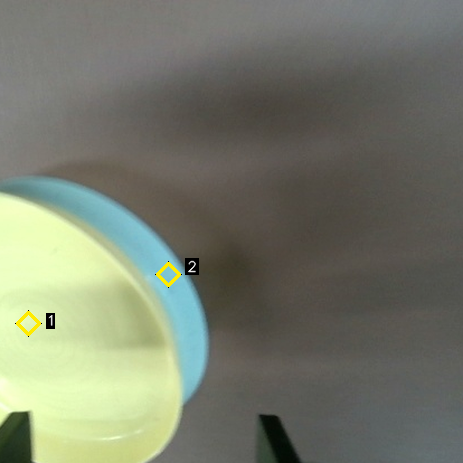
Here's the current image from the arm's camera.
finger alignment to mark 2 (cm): 0.8 right, 5.3 up
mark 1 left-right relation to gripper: left
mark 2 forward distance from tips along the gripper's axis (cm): 4.7
